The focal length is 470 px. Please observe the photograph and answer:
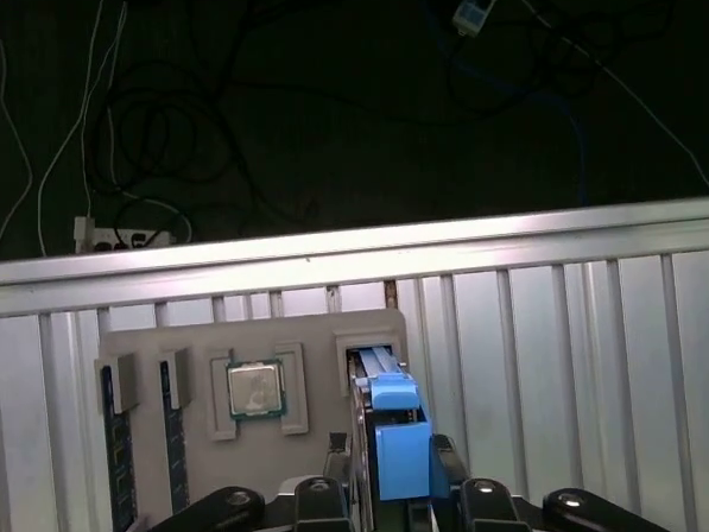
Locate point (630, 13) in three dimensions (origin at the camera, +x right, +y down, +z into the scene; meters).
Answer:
(0.700, -0.641, 1.180)

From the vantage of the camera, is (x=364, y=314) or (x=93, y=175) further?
(x=93, y=175)

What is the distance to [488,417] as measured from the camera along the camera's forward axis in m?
0.327

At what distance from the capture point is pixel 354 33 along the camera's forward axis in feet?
3.827

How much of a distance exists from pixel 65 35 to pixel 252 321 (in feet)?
4.050

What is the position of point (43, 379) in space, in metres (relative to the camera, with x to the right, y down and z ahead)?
(-0.215, 0.078, 0.323)

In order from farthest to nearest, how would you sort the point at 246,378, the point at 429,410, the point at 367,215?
1. the point at 367,215
2. the point at 429,410
3. the point at 246,378

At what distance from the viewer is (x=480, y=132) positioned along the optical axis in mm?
1172

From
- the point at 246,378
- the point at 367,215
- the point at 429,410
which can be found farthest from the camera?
the point at 367,215

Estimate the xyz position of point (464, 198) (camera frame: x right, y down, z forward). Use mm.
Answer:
(275, -167, 1169)

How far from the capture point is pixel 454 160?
117.0 cm

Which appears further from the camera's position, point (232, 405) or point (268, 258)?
point (268, 258)

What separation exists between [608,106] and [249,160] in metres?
0.914

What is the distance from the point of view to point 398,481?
0.161m

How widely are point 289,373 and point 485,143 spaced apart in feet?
3.322

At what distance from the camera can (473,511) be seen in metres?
0.102

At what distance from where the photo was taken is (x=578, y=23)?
117.6cm

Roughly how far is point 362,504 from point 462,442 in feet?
0.594

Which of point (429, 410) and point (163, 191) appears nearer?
point (429, 410)

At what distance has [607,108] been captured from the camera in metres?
1.178

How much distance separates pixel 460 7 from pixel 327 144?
0.474 m

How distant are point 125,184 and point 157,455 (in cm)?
101.1

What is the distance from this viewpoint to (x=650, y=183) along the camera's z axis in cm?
117.8
